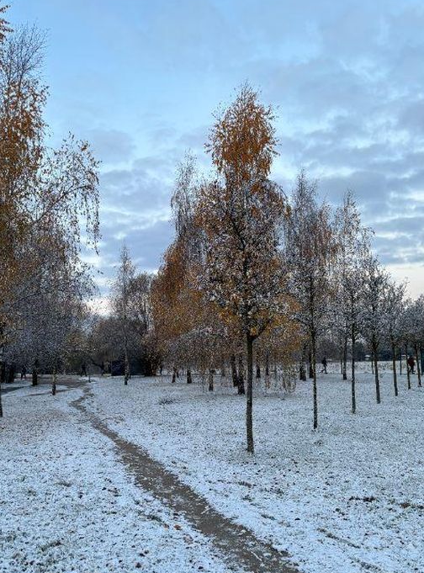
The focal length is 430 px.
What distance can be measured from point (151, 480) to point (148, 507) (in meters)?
1.33

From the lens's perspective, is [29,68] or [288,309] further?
[29,68]

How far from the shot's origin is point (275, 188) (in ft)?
57.1

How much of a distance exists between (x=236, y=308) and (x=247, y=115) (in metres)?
10.8

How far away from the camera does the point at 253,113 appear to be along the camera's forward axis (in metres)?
17.6

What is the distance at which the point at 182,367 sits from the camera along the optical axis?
23.8 metres

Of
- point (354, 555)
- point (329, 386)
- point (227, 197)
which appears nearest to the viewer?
point (354, 555)

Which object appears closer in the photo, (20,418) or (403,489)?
(403,489)

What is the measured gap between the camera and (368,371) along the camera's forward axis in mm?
45414

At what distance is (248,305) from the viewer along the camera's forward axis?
9.65 metres

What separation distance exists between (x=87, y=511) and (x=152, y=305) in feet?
75.6

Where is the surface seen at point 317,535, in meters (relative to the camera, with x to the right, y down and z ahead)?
(1.36, 3.20, 5.51)

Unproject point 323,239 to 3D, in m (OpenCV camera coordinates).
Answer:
(7.64, -3.22, 29.52)

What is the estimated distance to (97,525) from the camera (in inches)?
225

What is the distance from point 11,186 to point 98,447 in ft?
21.5

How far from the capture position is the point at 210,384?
2312 cm

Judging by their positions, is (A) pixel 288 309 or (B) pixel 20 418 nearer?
(A) pixel 288 309

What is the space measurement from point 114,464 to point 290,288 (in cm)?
649

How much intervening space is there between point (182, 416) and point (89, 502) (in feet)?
27.8

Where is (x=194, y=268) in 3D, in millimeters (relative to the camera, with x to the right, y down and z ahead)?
(-876, -898, 21959)

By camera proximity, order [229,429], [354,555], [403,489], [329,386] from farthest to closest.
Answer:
[329,386] → [229,429] → [403,489] → [354,555]

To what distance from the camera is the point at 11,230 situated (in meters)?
9.30

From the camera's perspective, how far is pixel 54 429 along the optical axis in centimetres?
1283
